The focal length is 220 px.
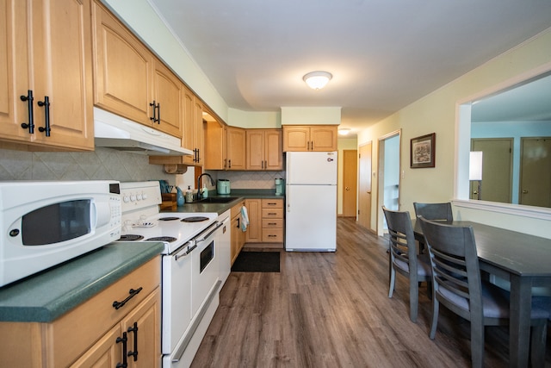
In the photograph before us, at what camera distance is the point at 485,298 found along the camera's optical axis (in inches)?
55.2

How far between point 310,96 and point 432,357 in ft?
9.94

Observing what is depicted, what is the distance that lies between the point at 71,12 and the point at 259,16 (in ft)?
3.67

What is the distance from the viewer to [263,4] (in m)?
1.51

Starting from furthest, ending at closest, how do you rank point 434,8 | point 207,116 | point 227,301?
point 207,116
point 227,301
point 434,8

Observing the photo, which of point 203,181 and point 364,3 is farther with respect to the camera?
point 203,181

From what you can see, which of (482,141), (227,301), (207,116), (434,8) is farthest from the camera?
(482,141)

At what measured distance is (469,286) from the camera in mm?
1332

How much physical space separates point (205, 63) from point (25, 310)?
2340 millimetres

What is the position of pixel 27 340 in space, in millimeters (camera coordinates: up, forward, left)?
(-415, 589, 658)

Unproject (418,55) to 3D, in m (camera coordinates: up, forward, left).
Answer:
(1.23, 2.13, -1.38)

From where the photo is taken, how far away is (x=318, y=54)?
7.01 ft

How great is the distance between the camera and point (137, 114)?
1.42 metres

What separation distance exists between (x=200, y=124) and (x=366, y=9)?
1850 mm

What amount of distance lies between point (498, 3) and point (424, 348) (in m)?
2.44

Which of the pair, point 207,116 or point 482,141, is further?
point 482,141

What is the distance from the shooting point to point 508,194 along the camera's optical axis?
159 inches

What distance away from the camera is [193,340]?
4.91 ft

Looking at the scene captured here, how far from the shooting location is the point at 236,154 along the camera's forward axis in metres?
3.94

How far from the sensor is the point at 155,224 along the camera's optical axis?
1.67 m

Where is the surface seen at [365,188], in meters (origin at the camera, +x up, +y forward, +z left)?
(-0.10, 5.25, -2.13)

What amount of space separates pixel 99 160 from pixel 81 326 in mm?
1171
